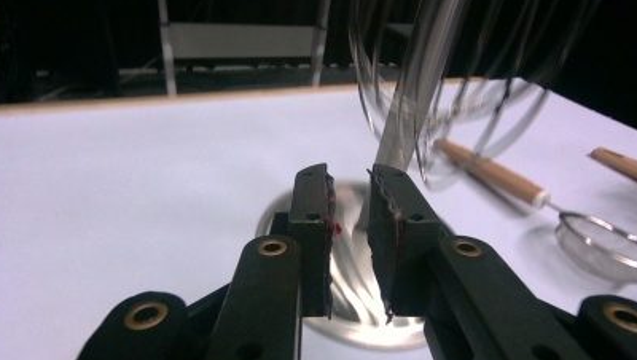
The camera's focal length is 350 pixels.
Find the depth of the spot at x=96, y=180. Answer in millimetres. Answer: 253 millimetres
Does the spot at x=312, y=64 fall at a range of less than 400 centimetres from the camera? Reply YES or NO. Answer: YES
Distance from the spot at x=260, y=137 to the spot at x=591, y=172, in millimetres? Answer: 364 millimetres
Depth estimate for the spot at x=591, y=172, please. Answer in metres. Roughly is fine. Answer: 0.38 metres
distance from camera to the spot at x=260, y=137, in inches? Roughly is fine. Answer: 13 inches
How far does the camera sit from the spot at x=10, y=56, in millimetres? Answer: 1325 millimetres
